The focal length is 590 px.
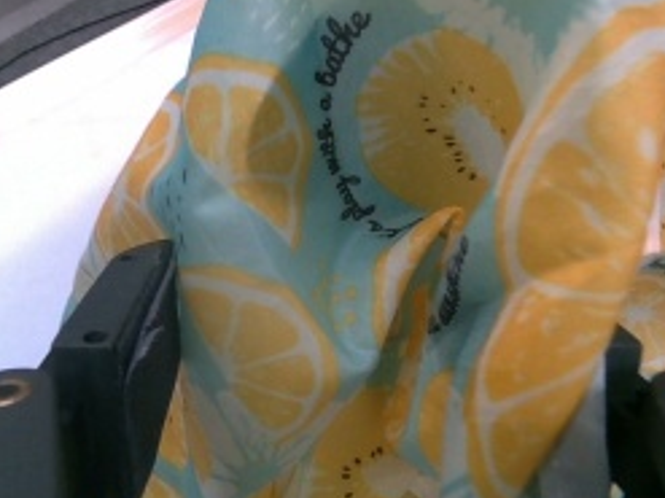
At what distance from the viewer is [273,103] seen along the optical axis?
0.092m

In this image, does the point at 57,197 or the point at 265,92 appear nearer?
the point at 265,92

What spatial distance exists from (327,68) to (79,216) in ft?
1.047

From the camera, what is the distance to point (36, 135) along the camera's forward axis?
0.404m

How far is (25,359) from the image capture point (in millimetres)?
312

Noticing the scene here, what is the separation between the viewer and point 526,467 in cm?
7.7

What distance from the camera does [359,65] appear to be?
9.6 centimetres

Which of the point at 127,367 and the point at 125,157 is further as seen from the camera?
the point at 125,157

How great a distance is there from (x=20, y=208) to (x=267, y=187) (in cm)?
33.8

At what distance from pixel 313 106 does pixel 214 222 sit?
2.5 cm

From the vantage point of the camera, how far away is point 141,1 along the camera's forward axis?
5.182 ft

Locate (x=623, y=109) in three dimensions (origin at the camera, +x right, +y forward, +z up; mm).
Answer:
(34, 74, 17)

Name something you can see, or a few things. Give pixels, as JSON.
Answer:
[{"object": "printed fabric", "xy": [442, 262]}]

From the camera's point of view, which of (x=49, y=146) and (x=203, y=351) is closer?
(x=203, y=351)

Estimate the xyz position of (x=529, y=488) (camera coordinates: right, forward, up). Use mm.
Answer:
(25, 78, -30)

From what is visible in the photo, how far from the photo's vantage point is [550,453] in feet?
0.249

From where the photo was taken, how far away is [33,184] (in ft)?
1.245

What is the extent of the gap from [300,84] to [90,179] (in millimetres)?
334
